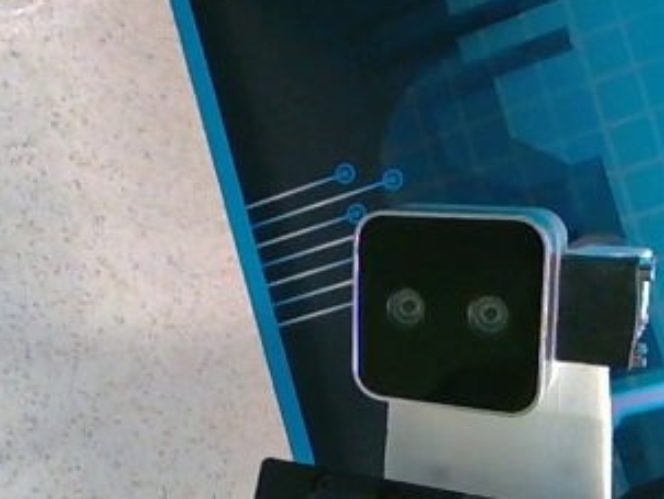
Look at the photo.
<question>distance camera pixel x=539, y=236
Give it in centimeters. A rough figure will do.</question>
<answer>17 cm.</answer>
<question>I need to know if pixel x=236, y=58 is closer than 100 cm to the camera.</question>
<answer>yes</answer>
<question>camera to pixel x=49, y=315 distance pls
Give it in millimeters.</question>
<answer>The depth is 449 mm.</answer>
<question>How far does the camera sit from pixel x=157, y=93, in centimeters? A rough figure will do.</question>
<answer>66 cm, roughly.</answer>
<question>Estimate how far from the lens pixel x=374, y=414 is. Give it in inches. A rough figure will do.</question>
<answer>29 in.</answer>
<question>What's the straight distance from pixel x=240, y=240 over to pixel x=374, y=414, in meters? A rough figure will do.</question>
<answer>Approximately 0.19 m.</answer>
